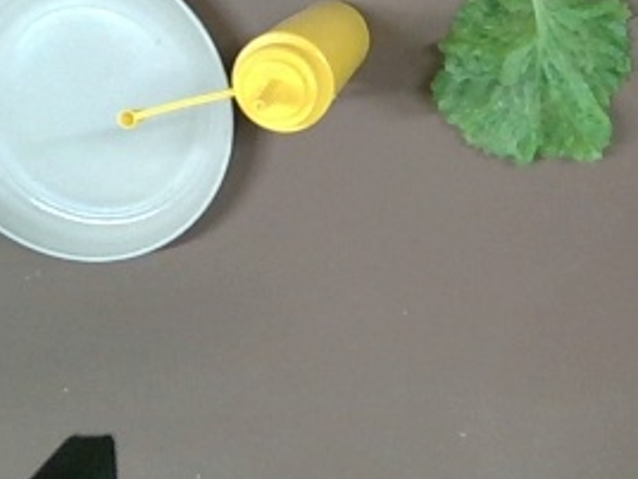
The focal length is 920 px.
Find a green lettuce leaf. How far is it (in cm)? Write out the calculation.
Position in the image: (536, 51)
Edges: (461, 6), (629, 60)
Span in the image = sqrt((629 - 461)^2 + (60 - 6)^2) = 176 px
Actual span ≈ 10.5 cm
Distance from the camera = focal length * actual span / span in the image = 920 * 10.5 / 176 = 54.9 cm
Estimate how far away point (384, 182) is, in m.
0.584
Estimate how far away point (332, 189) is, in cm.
58.8
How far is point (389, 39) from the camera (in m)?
0.561
